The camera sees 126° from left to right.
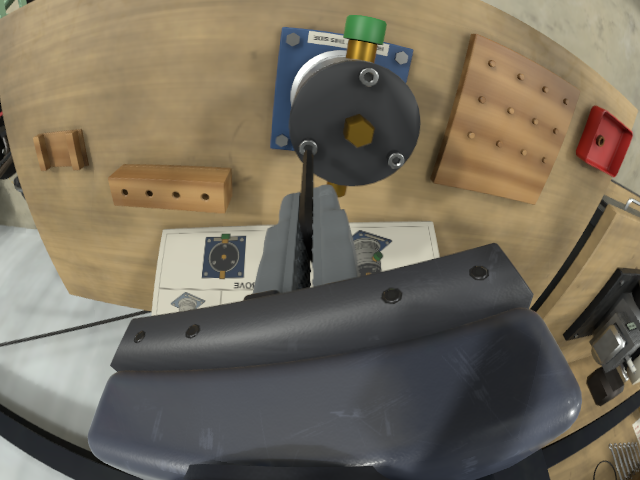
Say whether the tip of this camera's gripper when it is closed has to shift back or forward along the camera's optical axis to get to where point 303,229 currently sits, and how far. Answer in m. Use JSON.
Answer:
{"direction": "back", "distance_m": 0.031}

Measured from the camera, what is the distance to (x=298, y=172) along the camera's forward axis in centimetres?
37.5

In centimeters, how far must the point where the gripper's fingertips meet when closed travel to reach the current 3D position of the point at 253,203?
26.3

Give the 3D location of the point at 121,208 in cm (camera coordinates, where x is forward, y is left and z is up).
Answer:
(39.1, 31.8, 5.0)

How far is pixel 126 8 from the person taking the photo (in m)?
0.218

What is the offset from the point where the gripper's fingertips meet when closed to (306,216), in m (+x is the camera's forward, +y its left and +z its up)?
(-0.029, 0.002, -0.008)

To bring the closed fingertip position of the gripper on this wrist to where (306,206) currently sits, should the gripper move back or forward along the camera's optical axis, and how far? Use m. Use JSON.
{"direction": "back", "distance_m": 0.023}

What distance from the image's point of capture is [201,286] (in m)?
0.382

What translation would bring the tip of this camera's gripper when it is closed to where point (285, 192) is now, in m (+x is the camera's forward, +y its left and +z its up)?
(0.237, 0.043, 0.046)

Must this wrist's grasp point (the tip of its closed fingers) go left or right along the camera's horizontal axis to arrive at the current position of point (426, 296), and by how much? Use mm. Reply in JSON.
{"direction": "right", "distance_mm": 27}

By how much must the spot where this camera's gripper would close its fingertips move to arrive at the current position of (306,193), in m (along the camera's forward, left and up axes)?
(-0.014, 0.002, 0.004)

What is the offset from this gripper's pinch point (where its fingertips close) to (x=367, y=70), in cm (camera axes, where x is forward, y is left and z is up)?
(1.5, -3.6, 9.4)

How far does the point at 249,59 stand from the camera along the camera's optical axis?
28.2 cm

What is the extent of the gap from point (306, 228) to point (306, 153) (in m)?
0.083

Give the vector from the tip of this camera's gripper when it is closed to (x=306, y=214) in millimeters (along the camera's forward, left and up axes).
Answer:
(-28, 2, -7)

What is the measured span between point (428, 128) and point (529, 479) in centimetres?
69.8

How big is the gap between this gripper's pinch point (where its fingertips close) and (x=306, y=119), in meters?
0.081

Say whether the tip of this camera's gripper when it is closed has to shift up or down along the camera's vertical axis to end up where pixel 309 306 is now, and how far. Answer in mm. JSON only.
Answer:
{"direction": "down", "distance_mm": 34}

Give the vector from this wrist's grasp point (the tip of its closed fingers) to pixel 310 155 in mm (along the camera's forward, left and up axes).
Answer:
(30, 2, 37)
